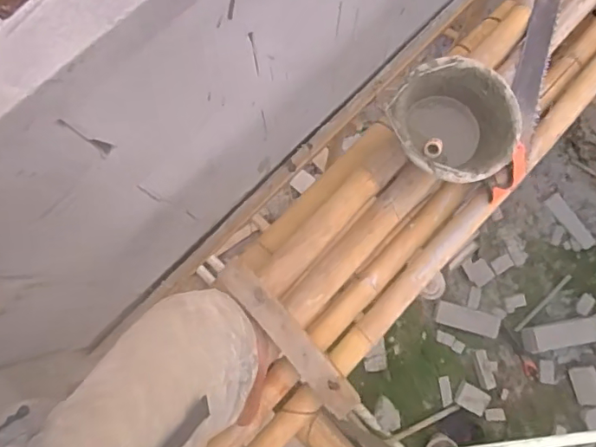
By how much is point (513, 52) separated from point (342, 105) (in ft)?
2.424

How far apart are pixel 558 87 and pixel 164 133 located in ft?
3.098

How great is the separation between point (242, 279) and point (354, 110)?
103.9 cm

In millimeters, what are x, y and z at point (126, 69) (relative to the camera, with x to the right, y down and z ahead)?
(-237, -216, 733)

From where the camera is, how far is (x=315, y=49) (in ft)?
4.120

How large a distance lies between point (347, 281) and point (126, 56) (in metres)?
0.651

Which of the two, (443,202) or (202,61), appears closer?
(202,61)

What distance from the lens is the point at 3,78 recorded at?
0.631 meters

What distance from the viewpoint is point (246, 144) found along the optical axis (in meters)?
1.403

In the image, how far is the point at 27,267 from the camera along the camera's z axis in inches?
39.44

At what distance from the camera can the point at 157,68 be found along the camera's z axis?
790 mm

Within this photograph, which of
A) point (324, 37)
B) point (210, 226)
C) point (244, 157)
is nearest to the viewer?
point (324, 37)

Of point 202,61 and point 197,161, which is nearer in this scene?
point 202,61

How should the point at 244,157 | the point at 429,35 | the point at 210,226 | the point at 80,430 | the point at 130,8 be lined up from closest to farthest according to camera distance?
the point at 80,430 < the point at 130,8 < the point at 244,157 < the point at 210,226 < the point at 429,35

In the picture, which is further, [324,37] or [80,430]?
[324,37]

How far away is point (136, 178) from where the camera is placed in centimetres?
105.6

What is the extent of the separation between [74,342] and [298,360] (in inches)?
24.53

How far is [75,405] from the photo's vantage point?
54.3 cm

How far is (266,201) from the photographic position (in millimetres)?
1971

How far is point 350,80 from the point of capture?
1741 mm

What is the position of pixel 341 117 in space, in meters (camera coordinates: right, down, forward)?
(0.160, -0.390, 1.903)

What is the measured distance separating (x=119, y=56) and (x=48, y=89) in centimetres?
10.1

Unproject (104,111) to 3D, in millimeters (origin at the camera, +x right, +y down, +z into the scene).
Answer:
(-283, -167, 781)
